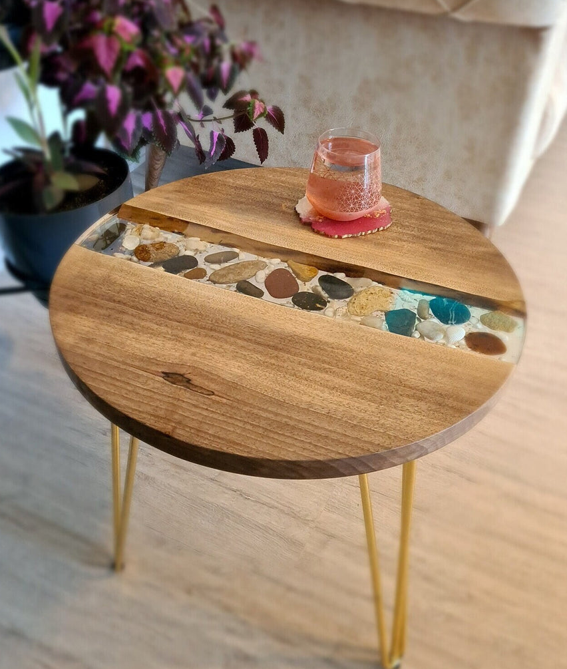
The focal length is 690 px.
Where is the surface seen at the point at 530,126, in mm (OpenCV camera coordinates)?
(260, -220, 723)

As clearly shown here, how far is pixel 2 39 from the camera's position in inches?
11.2

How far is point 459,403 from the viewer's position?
18.3 inches

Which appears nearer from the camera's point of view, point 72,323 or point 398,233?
point 72,323

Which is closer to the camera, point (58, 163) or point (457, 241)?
point (58, 163)

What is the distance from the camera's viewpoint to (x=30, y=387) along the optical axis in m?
0.74

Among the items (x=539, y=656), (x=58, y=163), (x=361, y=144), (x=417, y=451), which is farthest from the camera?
(x=539, y=656)

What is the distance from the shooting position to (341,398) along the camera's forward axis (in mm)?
466

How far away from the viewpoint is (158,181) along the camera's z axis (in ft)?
1.89

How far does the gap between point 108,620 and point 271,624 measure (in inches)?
7.6

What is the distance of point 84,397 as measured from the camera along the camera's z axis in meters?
0.48

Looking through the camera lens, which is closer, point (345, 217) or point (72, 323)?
point (72, 323)

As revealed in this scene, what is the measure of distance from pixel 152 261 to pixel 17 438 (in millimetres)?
445

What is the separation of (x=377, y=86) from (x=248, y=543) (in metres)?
0.41

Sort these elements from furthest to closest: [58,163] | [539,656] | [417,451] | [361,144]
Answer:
[539,656] → [361,144] → [417,451] → [58,163]

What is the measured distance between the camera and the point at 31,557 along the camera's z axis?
34.2 inches

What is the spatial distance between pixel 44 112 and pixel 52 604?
0.70 metres

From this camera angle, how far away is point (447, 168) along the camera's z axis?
0.61 m

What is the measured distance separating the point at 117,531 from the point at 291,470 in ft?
1.35

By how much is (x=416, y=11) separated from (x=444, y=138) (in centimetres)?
12

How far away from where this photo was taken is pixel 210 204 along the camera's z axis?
61cm

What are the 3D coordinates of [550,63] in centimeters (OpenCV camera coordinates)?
(31, -31, 79)

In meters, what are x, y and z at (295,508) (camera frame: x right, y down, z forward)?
(0.01, 0.14, 0.56)
